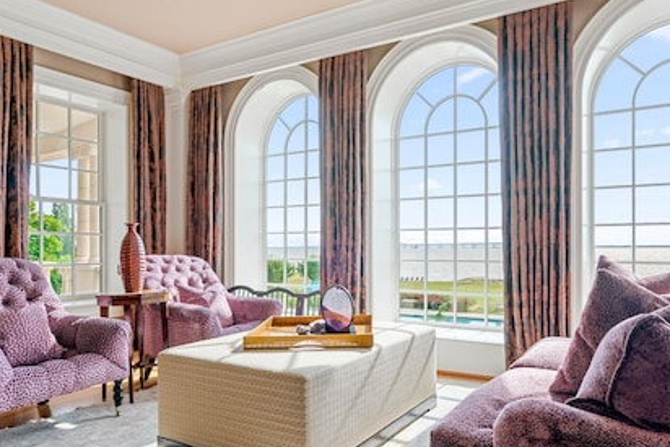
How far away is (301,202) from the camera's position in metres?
5.43

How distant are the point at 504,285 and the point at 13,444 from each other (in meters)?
3.05

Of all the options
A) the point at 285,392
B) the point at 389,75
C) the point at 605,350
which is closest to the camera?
the point at 605,350

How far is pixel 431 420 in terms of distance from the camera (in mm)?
2819

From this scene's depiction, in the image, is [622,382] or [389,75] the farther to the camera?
[389,75]

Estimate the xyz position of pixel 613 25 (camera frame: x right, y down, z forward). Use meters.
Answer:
(1.92, -1.37, 3.27)

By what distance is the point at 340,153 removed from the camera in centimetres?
451

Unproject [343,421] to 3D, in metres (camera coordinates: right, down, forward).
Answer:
(0.05, 0.87, 2.20)

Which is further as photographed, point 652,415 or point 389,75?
point 389,75

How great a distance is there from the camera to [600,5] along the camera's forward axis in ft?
10.9

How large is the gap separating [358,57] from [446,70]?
0.80m

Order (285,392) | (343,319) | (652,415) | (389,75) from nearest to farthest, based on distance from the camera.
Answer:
(652,415)
(285,392)
(343,319)
(389,75)

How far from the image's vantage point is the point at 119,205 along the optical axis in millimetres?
5389

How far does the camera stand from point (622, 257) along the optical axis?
3471 mm

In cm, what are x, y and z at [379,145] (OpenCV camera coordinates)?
(43, -71, 461)

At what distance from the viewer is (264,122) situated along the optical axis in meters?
5.76

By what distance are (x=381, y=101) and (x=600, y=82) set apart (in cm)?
181

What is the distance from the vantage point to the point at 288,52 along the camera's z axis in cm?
485

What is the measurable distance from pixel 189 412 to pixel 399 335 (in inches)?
43.2

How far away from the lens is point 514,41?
359cm

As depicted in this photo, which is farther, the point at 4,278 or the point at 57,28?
the point at 57,28

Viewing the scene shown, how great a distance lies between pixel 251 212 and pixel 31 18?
2.49 m

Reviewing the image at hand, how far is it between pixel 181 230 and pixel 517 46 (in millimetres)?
3954
